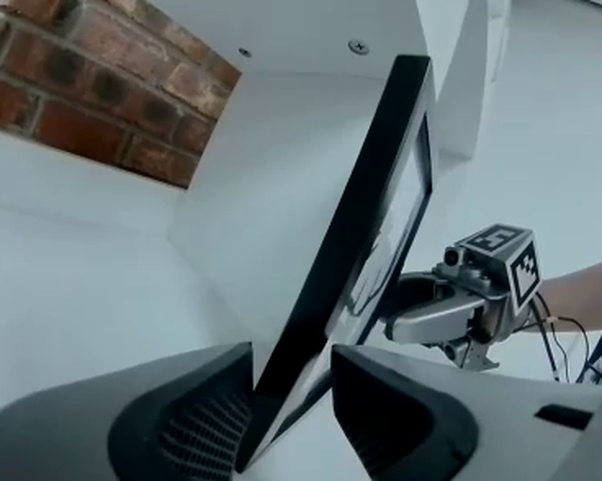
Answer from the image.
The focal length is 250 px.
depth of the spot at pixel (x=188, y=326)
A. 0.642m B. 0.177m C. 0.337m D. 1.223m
B
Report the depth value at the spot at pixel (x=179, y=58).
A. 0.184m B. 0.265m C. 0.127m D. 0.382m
B
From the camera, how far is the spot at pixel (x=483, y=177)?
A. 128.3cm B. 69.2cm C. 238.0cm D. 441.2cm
B
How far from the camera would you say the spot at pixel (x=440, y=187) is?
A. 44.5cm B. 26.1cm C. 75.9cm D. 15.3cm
C
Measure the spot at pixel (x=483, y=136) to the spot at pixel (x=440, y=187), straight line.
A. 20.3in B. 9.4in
B
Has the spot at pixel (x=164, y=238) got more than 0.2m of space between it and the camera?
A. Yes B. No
A
